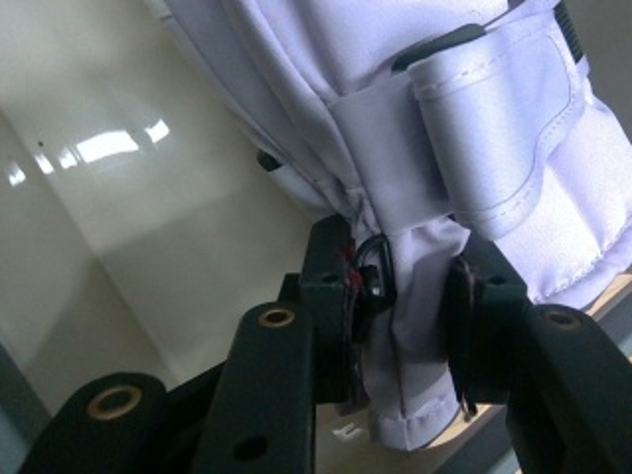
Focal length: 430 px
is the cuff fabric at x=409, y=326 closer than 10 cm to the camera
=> Yes.
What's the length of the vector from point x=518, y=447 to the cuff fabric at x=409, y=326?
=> Straight line: 2.8 cm.
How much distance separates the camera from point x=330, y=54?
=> Somewhere near 7.6 cm.
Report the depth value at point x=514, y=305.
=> It's about 7.1 cm away.
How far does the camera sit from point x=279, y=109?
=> Estimated at 8.7 cm.
